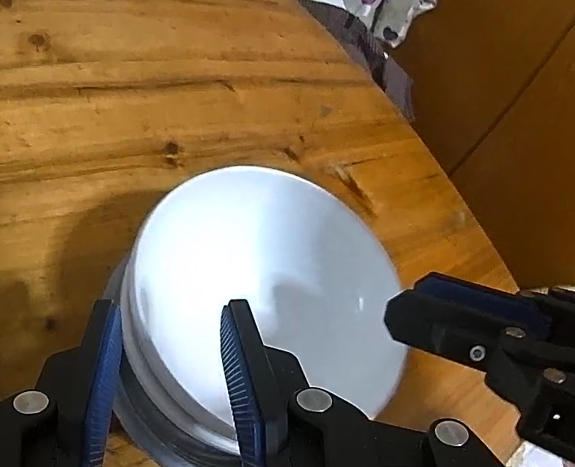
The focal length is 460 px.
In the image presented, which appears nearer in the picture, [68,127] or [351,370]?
[351,370]

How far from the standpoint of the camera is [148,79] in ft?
1.020

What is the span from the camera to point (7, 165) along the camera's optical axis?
21.9 centimetres

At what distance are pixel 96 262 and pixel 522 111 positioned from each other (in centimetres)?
97.4

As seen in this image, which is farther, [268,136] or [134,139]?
[268,136]

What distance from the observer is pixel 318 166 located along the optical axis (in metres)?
0.339

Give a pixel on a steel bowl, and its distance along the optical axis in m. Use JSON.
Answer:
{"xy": [200, 459], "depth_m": 0.140}

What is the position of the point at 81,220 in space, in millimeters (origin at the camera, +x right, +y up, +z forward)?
(-108, 6, 226)

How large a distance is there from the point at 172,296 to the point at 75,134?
0.533 ft

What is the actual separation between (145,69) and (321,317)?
0.776 ft

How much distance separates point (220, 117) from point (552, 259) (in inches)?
36.32

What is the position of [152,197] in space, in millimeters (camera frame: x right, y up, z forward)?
(-77, 20, 255)

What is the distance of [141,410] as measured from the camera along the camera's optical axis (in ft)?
0.461

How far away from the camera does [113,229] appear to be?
0.232m

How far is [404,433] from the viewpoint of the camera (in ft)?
0.272

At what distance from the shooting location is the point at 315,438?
78 mm

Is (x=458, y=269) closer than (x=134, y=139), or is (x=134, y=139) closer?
(x=134, y=139)

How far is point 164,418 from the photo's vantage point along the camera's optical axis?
13.3 centimetres
